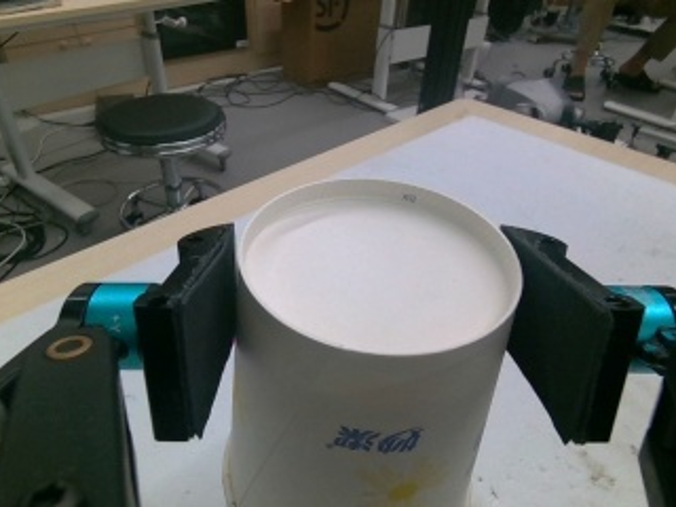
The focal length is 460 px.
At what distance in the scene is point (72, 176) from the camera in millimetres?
1654

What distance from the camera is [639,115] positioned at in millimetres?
2386

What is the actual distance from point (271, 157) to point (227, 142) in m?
0.243

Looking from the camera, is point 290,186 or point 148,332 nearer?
point 148,332

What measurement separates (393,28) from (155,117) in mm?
1433

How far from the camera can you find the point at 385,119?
7.391 feet

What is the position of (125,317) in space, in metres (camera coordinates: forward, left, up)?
(0.078, 0.037, -0.011)

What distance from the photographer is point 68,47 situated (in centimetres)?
149.6

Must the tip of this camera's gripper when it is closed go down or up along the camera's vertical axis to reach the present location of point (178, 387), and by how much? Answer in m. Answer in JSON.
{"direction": "down", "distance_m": 0.021}

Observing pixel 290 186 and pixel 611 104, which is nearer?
pixel 290 186

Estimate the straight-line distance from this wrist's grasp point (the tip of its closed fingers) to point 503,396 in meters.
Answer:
0.219

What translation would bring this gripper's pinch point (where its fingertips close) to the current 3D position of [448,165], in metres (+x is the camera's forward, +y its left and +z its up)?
(0.419, -0.120, 0.103)

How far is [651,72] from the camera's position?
296.4 centimetres

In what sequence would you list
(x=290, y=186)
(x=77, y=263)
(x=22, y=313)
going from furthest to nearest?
(x=290, y=186) > (x=77, y=263) > (x=22, y=313)

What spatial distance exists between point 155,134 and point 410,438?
1.098 metres

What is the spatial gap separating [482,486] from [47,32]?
1781 mm

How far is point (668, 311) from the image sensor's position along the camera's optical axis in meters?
0.081

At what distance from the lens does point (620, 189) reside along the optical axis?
0.512 metres

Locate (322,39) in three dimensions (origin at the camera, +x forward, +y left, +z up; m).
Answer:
(2.434, 0.087, 1.143)

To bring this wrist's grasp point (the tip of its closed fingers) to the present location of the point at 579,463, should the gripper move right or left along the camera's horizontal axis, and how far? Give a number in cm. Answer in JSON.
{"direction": "right", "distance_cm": 12.7}

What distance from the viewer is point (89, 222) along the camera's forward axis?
4.543 ft

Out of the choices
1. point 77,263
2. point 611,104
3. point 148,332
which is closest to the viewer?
point 148,332

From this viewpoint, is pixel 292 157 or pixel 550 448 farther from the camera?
pixel 292 157

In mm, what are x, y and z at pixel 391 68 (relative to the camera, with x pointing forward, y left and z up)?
(2664, -310, 1073)

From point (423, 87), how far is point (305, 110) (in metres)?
0.980

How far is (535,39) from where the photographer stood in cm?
382.7

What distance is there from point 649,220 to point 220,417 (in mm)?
445
